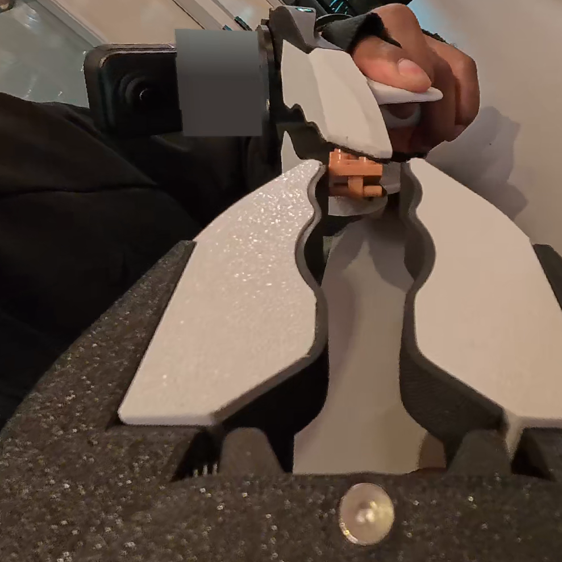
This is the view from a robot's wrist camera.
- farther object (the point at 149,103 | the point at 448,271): The point at 149,103.
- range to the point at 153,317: 84 millimetres.
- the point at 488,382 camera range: 67 millimetres.
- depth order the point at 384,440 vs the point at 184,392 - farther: The point at 384,440.
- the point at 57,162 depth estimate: 343 millimetres.
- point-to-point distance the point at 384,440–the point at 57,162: 284 millimetres.
